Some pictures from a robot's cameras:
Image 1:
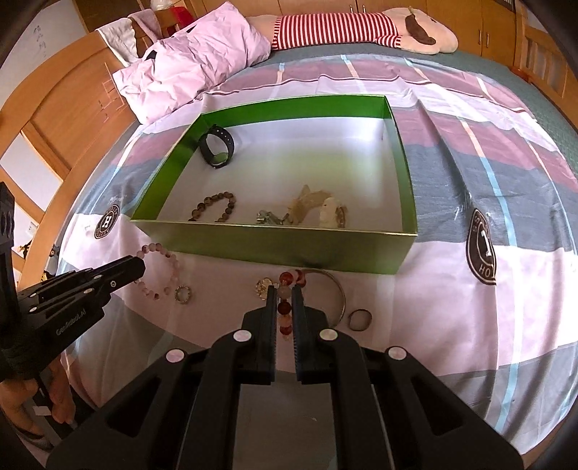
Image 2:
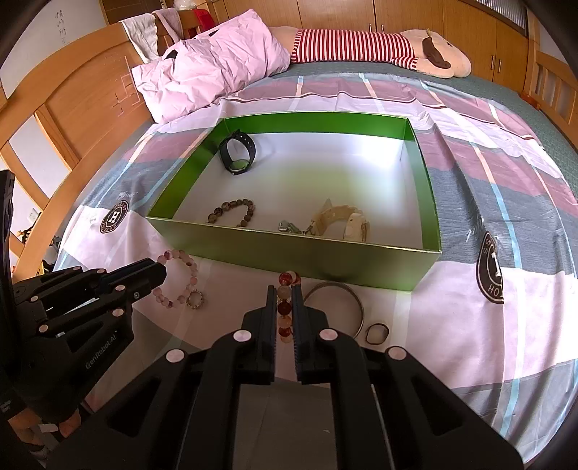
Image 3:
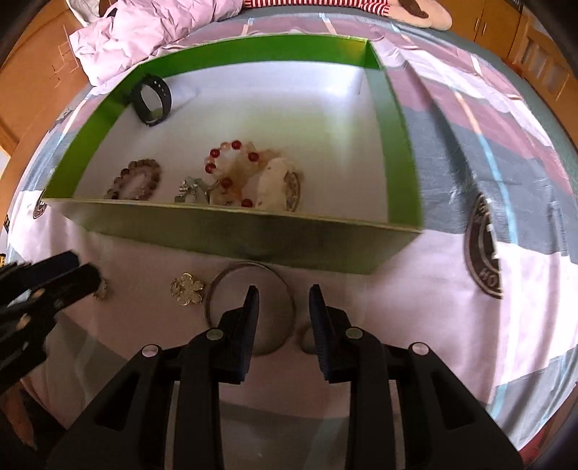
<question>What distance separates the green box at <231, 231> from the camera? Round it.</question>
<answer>roughly 0.10 metres</answer>
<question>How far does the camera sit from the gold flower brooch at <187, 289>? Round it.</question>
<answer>roughly 0.14 metres</answer>
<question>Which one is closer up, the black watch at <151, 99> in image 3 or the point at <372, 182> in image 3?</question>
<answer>the point at <372, 182> in image 3</answer>
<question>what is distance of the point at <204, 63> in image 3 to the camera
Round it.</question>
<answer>roughly 0.18 metres</answer>
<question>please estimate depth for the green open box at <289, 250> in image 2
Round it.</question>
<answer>roughly 0.17 metres</answer>
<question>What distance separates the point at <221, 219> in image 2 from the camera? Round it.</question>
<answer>roughly 0.28 metres</answer>
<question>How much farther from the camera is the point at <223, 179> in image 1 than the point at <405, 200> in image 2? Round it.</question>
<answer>0.06 metres</answer>
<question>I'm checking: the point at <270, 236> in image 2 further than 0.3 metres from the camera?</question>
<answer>no</answer>
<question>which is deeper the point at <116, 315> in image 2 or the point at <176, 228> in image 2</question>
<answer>the point at <176, 228> in image 2</answer>
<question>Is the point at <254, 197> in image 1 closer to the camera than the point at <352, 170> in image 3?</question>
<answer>no</answer>
